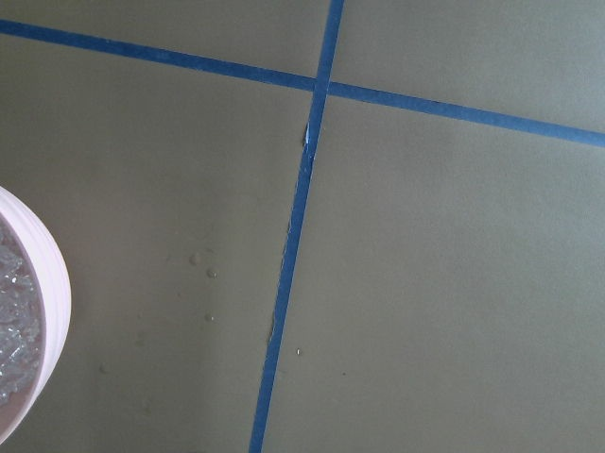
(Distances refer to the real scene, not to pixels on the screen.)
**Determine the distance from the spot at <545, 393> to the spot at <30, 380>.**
393mm

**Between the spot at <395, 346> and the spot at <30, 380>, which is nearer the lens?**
the spot at <30, 380>

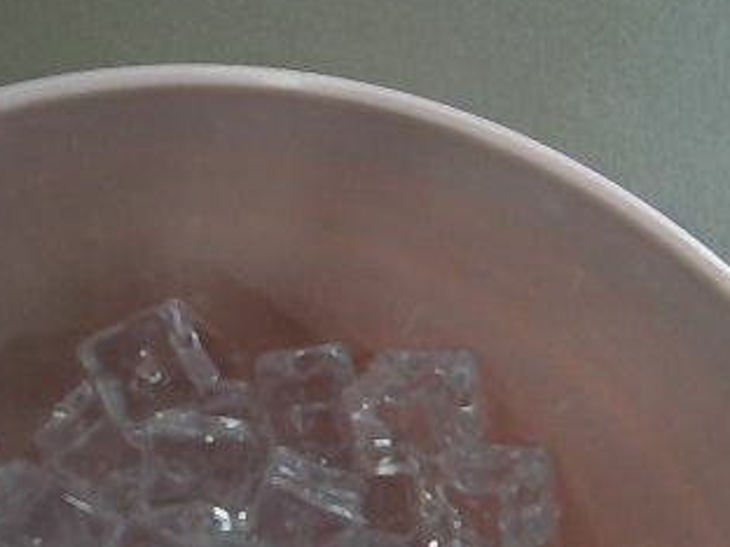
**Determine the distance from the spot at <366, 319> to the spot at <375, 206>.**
31mm

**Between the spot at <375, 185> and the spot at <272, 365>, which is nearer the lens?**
the spot at <375, 185>

